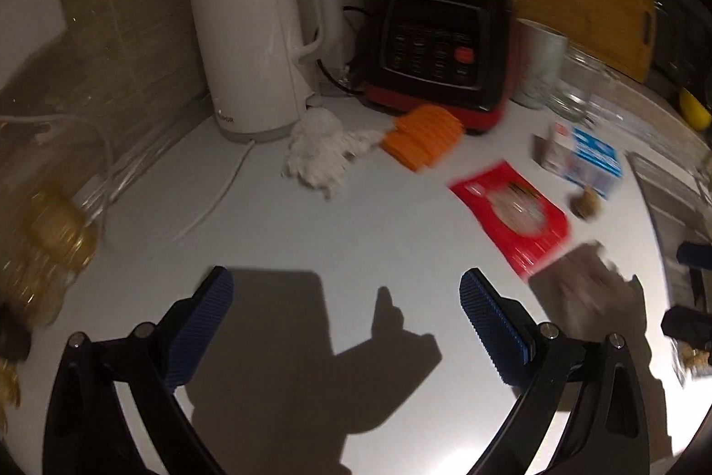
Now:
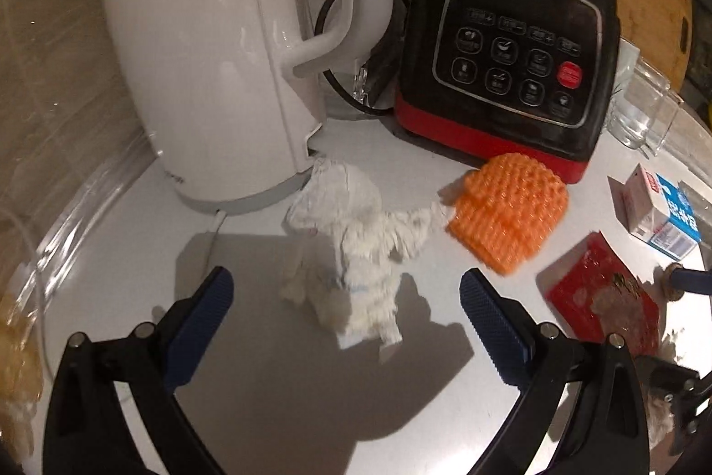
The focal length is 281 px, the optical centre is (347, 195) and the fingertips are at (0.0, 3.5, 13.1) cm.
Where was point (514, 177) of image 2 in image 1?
[424, 116]
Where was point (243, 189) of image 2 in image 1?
[266, 126]
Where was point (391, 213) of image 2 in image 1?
[346, 132]
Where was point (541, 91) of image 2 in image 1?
[445, 67]
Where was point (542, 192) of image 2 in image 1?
[441, 124]
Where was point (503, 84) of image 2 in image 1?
[421, 66]
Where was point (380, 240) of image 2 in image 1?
[338, 145]
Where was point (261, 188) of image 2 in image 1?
[277, 125]
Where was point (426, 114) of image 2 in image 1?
[379, 89]
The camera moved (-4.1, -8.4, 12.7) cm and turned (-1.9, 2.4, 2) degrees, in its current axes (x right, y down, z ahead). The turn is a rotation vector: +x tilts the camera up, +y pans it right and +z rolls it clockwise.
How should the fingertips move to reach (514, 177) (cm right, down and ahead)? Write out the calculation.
In image 1: (424, 116)
Lens distortion: too large to triangulate
Depth by eye ≈ 15.3 cm
Right of the camera ≈ 10.5 cm
Down from the camera ≈ -1.2 cm
Offset = (right, down, depth) - fingertips = (10.5, -1.2, 15.3) - (0.0, 3.5, 13.1) = (10.5, -4.7, 2.2) cm
Would closing now pinch that exact spot? no
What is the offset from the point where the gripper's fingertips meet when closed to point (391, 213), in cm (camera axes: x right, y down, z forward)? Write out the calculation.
In image 1: (346, 132)
Lens distortion: small
Without the rotation = (346, 132) rotated by (1.9, -2.4, -2) degrees = (332, 122)
Disparity in y = 122 - 213 = -91 px
Pixels from centre = 122 - 195 = -73 px
Depth = (focal length * move down - pixels from centre * move ahead) / disparity = (281 * (-8.4) - (-73) * 12.7) / (-91) = (-2360.4 - (-927.1)) / (-91) = -1433.3 / (-91) = 15.8 cm
Right of the camera = (x - centre x) * depth / focal length = (391 - 347) * 15.8 / 281 = 2.5 cm
Down from the camera = (y - centre y) * depth / focal length = (213 - 195) * 15.8 / 281 = 1.0 cm
Offset = (right, down, depth) - fingertips = (2.5, 1.0, 15.8) - (0.0, 3.5, 13.1) = (2.5, -2.5, 2.7) cm
Would closing now pinch that exact spot? no
